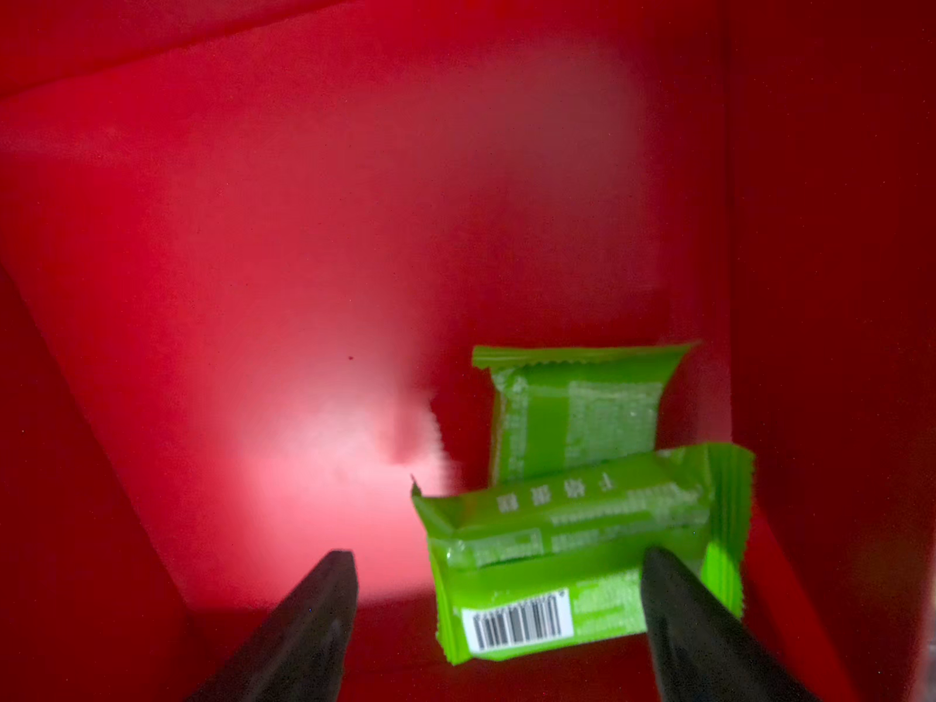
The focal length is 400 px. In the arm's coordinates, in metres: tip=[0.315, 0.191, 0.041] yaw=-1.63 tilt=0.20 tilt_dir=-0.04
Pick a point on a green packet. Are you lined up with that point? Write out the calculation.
Green packet: at (538, 547)
Where the gripper would land: (497, 570)
Offset right in the image ≈ 0.010 m
Offset up in the image ≈ 0.009 m
Image right, in the arm's axes = (cos(yaw), sin(yaw)) = (cos(-1.63), sin(-1.63)) = (-0.059, -0.998)
Image up, in the arm's axes = (-sin(yaw), cos(yaw)) = (0.998, -0.059)
Move = offset right × image right + offset up × image up = 0.010 × (-0.059, -0.998) + 0.009 × (0.998, -0.059) = (0.008, -0.011) m
Target = tip + move = (0.315, 0.191) + (0.008, -0.011) = (0.323, 0.180) m
Length of the move = √(0.008² + (-0.011)²) = 0.014 m
Lined up (within 0.02 m)? 0.014 < 0.02, so yes
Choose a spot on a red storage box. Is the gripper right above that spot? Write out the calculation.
Red storage box: at (269, 198)
Where the gripper would land: (497, 570)
Offset right in the image ≈ -0.057 m
Offset up in the image ≈ 0.081 m
Image right, in the arm's axes = (cos(yaw), sin(yaw)) = (cos(-1.63), sin(-1.63)) = (-0.059, -0.998)
Image up, in the arm's axes = (-sin(yaw), cos(yaw)) = (0.998, -0.059)
Move = offset right × image right + offset up × image up = -0.057 × (-0.059, -0.998) + 0.081 × (0.998, -0.059) = (0.084, 0.052) m
Target = tip + move = (0.315, 0.191) + (0.084, 0.052) = (0.399, 0.243) m
Length of the move = √(0.084² + 0.052²) = 0.099 m
Lined up (within 0.02 m)? 0.099 ≥ 0.02, so no
